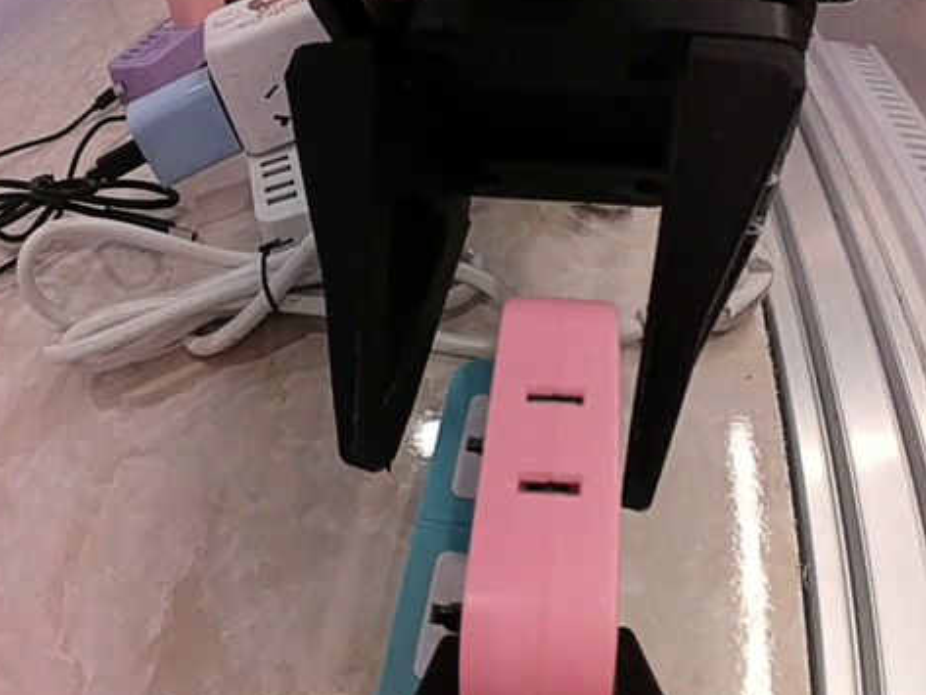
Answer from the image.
Prompt: If a sonar at the camera pinged, whose echo would come back first, the teal power strip at pixel (439, 541) or the white adapter at pixel (253, 36)?
Response: the teal power strip

Prompt: If someone meant to list the white adapter at pixel (253, 36) and the teal power strip at pixel (439, 541) from right to left but mistakenly went left to right, which would they name first, the teal power strip at pixel (439, 541) or the white adapter at pixel (253, 36)?
Response: the white adapter

Prompt: Facing the camera, which way do I nudge the white adapter at pixel (253, 36) so it gets nearer the teal power strip at pixel (439, 541), my right or left?
Response: left

Prompt: If the picture loses rows of pixels from its top, does the teal power strip at pixel (439, 541) outlast the white adapter at pixel (253, 36)?
Response: yes

